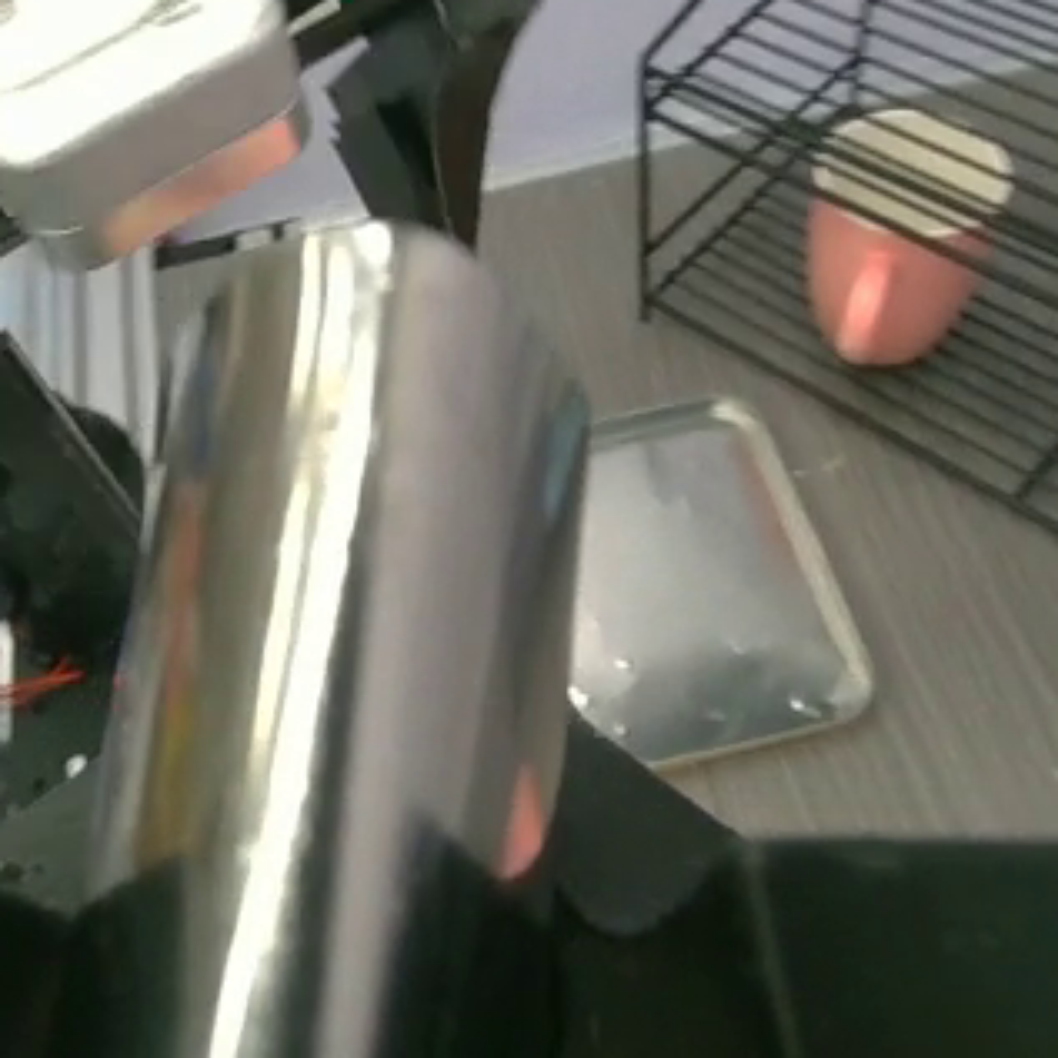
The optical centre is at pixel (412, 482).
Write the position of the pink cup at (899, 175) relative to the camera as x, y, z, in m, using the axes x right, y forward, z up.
(0.203, 0.544, 0.128)
